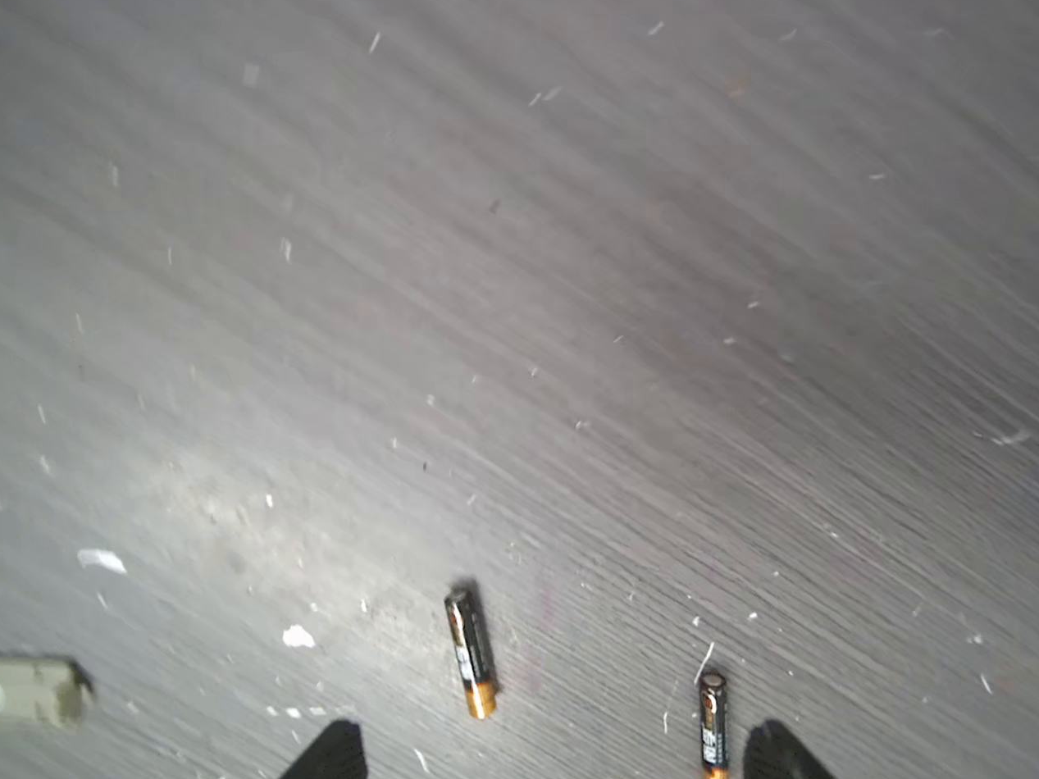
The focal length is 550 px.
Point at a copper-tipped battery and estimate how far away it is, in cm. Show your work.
Position in the image: (476, 667)
Edges: (457, 583), (487, 716)
Size in pixels = sqrt((487 - 457)^2 + (716 - 583)^2) = 136 px
True size ≈ 4.7 cm
Depth = focal length * true size / size in pixels = 550 * 4.7 / 136 = 19.0 cm
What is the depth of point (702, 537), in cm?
20.5
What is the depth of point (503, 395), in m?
0.198
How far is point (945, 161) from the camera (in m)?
0.191
